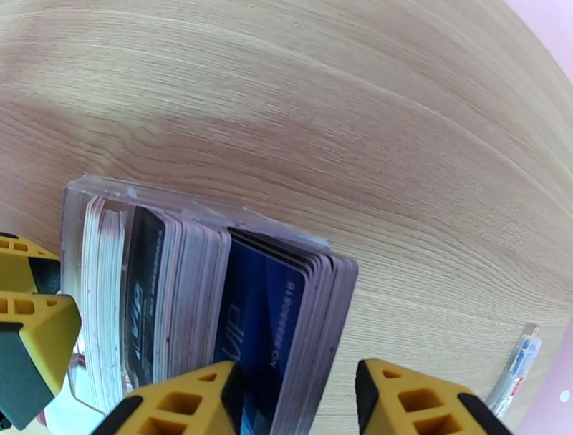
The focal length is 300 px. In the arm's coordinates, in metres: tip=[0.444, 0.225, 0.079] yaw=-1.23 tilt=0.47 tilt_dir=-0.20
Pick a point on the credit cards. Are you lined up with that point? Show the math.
Credit cards: at (265, 314)
Where the gripper would land: (303, 374)
Gap right in the image ≈ -0.012 m
Gap up in the image ≈ 0.023 m
Image right, in the arm's axes = (cos(yaw), sin(yaw)) = (cos(-1.23), sin(-1.23)) = (0.334, -0.942)
Image up, in the arm's axes = (-sin(yaw), cos(yaw)) = (0.942, 0.334)
Move = gap right × image right + gap up × image up = -0.012 × (0.334, -0.942) + 0.023 × (0.942, 0.334) = (0.018, 0.019) m
Goal = tip + move = (0.444, 0.225) + (0.018, 0.019) = (0.462, 0.244) m
Distance to move = √(0.018² + 0.019²) = 0.026 m
Lined up (within 0.02 m)? 0.026 ≥ 0.02, so no
